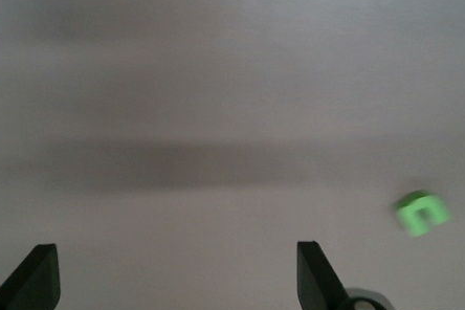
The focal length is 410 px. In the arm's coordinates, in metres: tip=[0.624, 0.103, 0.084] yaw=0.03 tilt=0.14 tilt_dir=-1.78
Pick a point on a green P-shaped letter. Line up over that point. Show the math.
Green P-shaped letter: at (420, 207)
Where the gripper would land: (191, 160)
Error right in the image ≈ 0.140 m
Error up in the image ≈ -0.030 m
Image right, in the arm's axes = (cos(yaw), sin(yaw)) = (cos(0.03), sin(0.03)) = (1.000, 0.030)
Image up, in the arm's axes = (-sin(yaw), cos(yaw)) = (-0.030, 1.000)
Move = error right × image right + error up × image up = 0.140 × (1.000, 0.030) + (-0.030) × (-0.030, 1.000) = (0.141, -0.026) m
Goal = tip + move = (0.624, 0.103) + (0.141, -0.026) = (0.765, 0.077) m
Length of the move = √(0.141² + (-0.026)²) = 0.143 m
Lined up before moving (within 0.02 m)? 0.143 ≥ 0.02, so no
